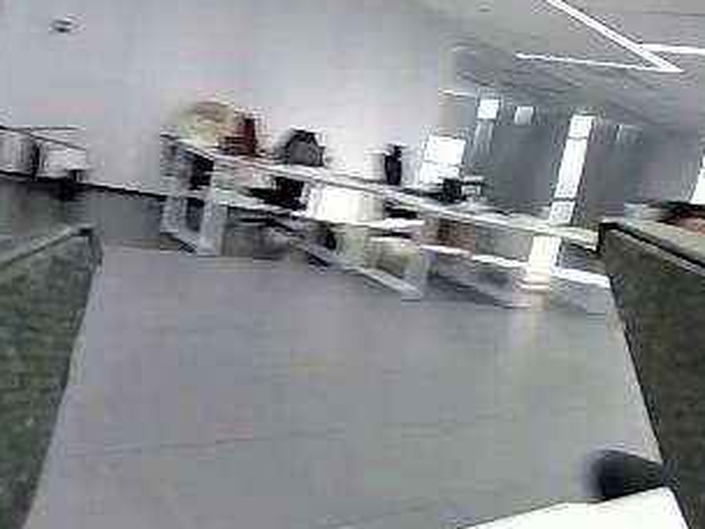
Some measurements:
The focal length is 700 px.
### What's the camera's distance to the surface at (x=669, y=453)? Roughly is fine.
~81 mm

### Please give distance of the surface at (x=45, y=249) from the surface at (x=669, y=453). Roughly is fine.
~78 mm

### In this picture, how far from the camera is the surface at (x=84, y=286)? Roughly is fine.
~100 mm

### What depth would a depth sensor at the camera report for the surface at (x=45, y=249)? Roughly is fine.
~88 mm

